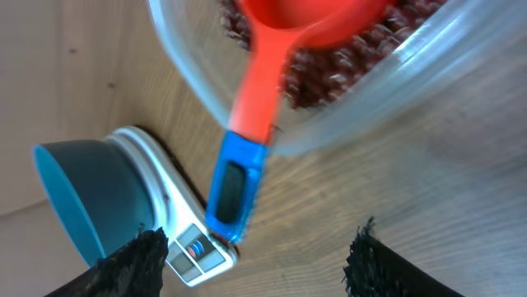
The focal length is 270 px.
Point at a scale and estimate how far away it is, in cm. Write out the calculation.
Pixel: (202, 256)
Opposite edges: (112, 132), (214, 276)
Apparent size = √((214 − 112)² + (276 − 132)²) = 176 px
Actual size ≈ 20.9 cm
Depth = focal length × actual size ÷ apparent size = 270 × 20.9 ÷ 176 = 32.1 cm
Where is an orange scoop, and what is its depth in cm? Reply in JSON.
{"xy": [291, 24], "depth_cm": 10.5}
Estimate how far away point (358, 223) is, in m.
0.185
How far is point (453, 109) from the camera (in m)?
0.130
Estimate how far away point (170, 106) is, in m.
0.283
